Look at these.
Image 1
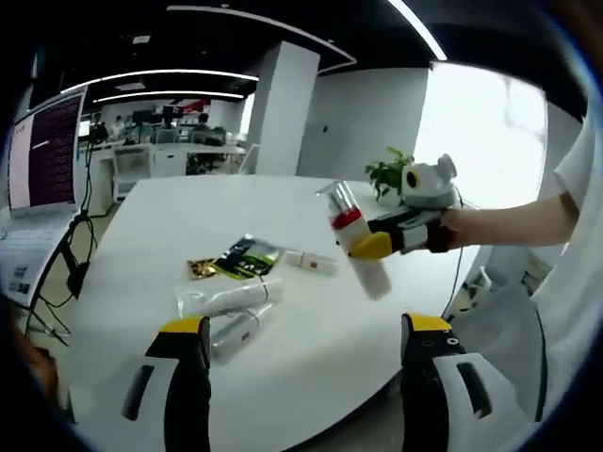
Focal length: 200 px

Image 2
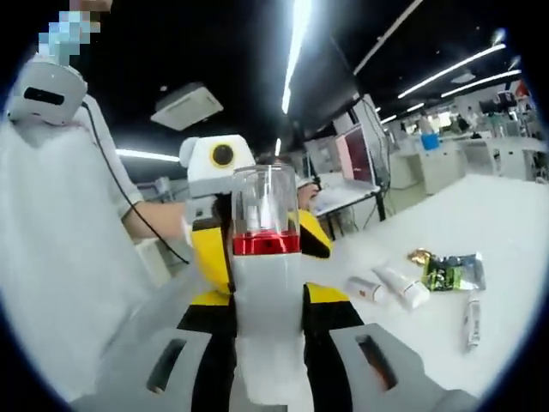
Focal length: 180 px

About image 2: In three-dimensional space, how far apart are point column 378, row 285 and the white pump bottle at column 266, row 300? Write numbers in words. Thirty-one centimetres.
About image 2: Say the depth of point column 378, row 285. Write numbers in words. Twenty-nine centimetres.
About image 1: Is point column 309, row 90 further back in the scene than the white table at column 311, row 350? Yes.
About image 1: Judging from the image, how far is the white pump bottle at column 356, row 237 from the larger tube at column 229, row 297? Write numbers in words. Twenty-two centimetres.
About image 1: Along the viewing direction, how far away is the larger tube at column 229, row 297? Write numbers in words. Thirty centimetres.
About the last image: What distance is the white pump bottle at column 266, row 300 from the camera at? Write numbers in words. Nine centimetres.
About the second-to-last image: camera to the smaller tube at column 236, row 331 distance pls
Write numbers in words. Twenty-four centimetres.
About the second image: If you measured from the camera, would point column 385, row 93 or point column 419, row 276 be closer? Point column 419, row 276.
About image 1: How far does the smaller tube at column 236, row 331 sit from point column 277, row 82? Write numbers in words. Three hundred seven centimetres.
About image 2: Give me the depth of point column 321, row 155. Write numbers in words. Five hundred seventeen centimetres.
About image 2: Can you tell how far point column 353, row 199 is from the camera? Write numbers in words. Fifty-nine centimetres.
